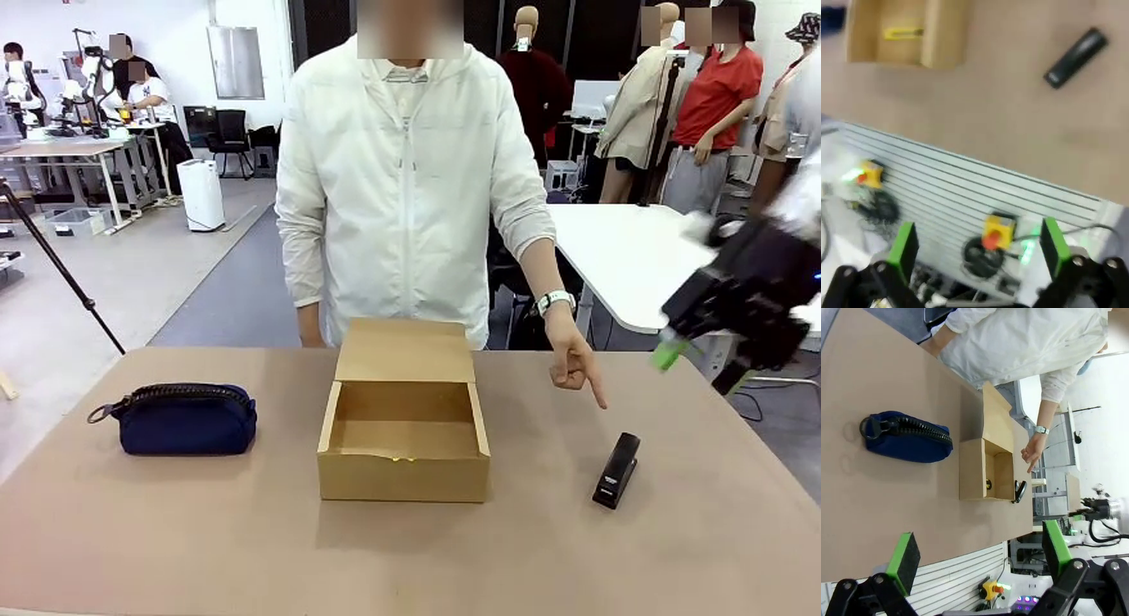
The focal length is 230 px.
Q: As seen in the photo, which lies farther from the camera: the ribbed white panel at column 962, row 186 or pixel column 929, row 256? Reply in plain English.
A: When the ribbed white panel at column 962, row 186 and pixel column 929, row 256 are compared by camera distance, the farther is pixel column 929, row 256.
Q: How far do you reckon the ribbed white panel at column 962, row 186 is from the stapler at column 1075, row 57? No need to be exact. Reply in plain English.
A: Going straight from the ribbed white panel at column 962, row 186 to the stapler at column 1075, row 57 covers 48 centimetres.
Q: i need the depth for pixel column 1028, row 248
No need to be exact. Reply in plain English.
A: The range from the camera to pixel column 1028, row 248 is 57 centimetres.
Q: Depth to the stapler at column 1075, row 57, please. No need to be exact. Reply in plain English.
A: The z-distance from the camera to the stapler at column 1075, row 57 is 28 centimetres.
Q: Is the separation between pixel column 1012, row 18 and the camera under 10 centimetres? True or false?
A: false
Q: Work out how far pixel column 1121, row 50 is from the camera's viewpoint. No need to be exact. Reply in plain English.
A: The depth of pixel column 1121, row 50 is 28 centimetres.
